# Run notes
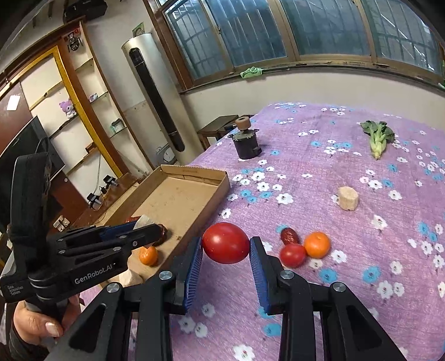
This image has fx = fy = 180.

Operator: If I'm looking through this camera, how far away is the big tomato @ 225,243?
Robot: about 4.3in
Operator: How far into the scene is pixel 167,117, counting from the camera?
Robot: about 69.7in
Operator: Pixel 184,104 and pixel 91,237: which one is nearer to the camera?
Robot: pixel 91,237
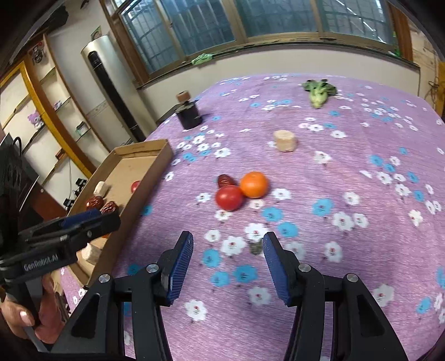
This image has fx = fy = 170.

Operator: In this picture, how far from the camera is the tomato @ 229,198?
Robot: about 7.5in
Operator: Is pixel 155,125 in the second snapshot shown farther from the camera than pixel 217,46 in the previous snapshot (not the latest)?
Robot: yep
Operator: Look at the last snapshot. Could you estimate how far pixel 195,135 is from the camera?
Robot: about 14.0in
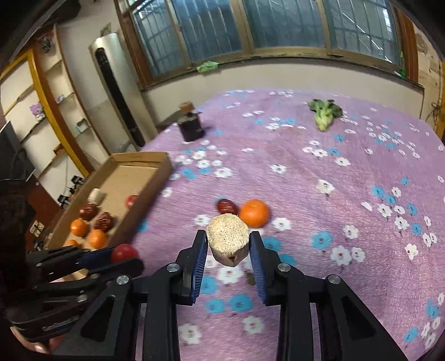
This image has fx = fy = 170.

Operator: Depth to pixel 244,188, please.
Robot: about 9.6in
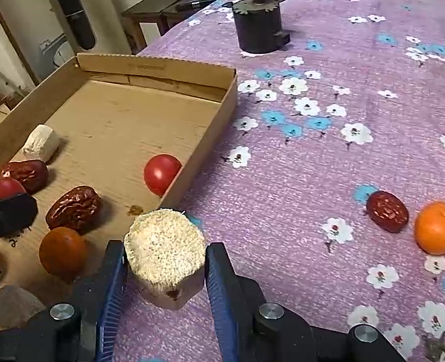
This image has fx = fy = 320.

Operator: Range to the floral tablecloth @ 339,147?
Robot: about 9.7in
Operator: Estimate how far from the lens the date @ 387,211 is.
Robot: about 7.3in
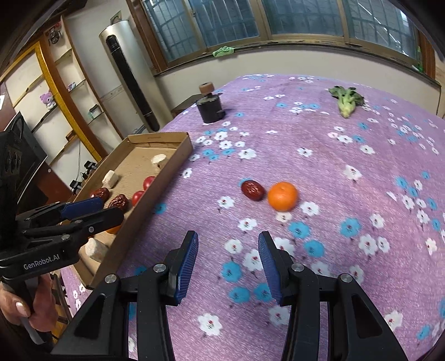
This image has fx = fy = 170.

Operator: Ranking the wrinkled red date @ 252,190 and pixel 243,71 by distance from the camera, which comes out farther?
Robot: pixel 243,71
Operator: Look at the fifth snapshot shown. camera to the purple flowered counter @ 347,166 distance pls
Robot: about 7.2in
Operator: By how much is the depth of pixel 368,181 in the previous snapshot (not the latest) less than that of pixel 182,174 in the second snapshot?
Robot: 2.4in
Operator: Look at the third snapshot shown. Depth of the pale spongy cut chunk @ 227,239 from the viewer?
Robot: about 4.3in
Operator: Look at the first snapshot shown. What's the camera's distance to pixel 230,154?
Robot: about 18.0in
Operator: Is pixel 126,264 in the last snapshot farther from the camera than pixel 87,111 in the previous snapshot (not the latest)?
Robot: nope
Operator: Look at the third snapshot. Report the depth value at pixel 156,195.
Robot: about 11.2in
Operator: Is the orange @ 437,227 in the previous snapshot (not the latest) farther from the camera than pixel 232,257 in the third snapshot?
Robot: yep
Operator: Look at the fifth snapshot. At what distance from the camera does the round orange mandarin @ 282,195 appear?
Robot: about 6.8in
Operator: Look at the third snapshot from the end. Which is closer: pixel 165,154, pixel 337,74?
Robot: pixel 165,154
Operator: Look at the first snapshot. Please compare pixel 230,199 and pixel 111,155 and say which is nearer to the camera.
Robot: pixel 230,199
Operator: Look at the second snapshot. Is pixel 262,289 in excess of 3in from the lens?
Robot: yep
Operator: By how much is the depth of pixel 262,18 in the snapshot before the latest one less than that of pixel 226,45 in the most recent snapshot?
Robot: 30.8in
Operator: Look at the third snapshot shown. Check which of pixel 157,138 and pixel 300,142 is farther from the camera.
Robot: pixel 157,138
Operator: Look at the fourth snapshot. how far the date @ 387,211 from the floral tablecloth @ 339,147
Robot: about 3.0in
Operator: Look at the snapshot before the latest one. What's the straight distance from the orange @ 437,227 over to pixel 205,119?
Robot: about 8.3in
